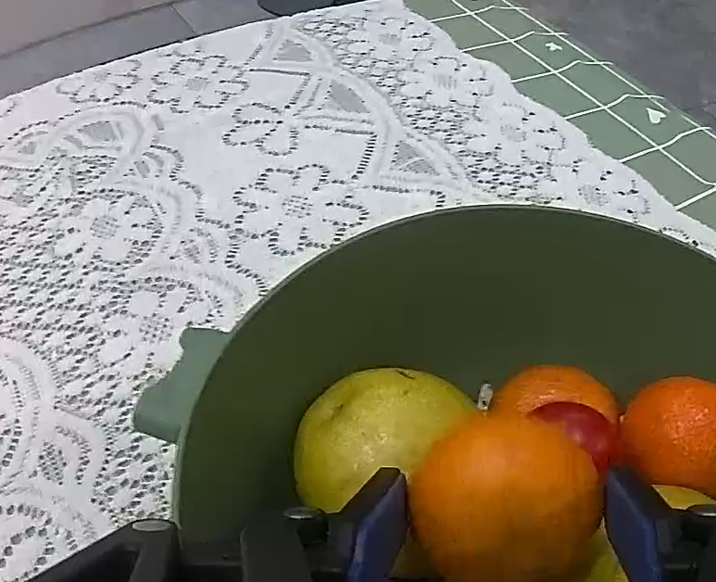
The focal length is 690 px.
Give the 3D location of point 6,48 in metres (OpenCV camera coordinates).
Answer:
(-0.778, -0.510, 1.285)

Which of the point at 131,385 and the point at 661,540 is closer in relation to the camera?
the point at 661,540

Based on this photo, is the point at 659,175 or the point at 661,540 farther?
the point at 659,175

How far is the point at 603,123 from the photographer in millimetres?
412

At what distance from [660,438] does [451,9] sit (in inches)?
16.37

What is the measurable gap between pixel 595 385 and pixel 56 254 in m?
0.250

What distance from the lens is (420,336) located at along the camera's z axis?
230 mm

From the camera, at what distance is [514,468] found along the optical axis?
0.136m

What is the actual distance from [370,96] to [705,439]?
293mm

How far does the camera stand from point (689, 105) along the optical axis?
1.274m

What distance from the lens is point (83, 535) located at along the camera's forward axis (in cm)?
22.1

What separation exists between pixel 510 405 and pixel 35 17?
1435 millimetres

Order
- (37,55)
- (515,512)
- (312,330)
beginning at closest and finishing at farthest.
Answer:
1. (515,512)
2. (312,330)
3. (37,55)

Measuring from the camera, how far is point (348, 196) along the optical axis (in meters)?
0.346

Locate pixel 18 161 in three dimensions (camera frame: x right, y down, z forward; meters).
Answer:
(-0.201, -0.074, 0.364)

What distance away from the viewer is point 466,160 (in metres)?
0.373

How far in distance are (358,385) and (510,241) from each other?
2.75 inches

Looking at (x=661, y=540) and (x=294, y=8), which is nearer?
(x=661, y=540)

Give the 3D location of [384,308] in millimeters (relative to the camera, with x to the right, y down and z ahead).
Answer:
(8, 5, 216)

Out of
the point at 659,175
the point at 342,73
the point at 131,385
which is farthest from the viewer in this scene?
the point at 342,73

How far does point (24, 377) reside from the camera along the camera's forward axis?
0.266 m

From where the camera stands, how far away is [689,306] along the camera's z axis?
0.706ft

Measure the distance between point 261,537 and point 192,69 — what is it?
38.9 centimetres
